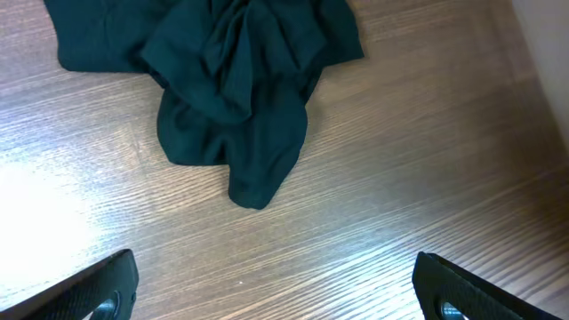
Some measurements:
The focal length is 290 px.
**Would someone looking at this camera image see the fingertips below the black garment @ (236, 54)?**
Yes.

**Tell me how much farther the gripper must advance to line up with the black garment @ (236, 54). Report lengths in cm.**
19.2cm forward.

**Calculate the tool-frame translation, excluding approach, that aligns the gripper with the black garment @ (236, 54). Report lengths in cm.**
You'd move 4.1cm to the left and 5.0cm up.

